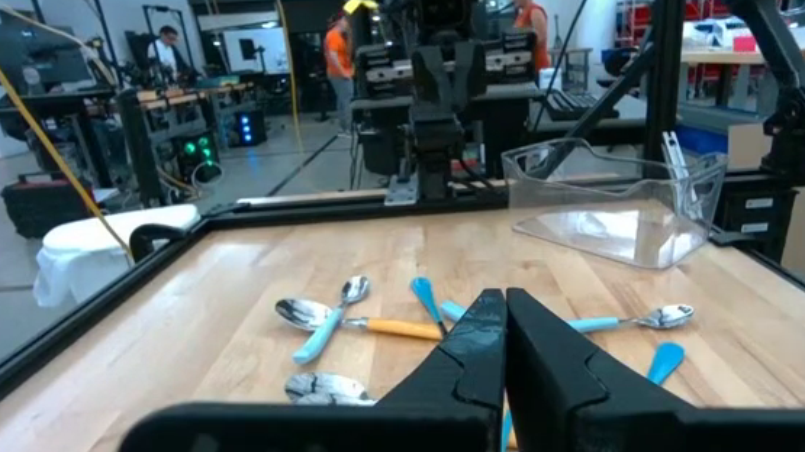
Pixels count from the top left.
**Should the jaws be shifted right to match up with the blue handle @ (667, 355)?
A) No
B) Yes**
B) Yes

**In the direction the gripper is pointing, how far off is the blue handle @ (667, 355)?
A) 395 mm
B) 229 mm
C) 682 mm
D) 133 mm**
B) 229 mm

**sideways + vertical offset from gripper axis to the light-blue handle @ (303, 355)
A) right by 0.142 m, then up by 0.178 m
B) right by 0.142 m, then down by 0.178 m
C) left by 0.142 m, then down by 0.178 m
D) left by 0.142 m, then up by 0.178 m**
C) left by 0.142 m, then down by 0.178 m

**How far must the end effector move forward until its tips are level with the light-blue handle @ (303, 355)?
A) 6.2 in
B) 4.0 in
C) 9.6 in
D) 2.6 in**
C) 9.6 in

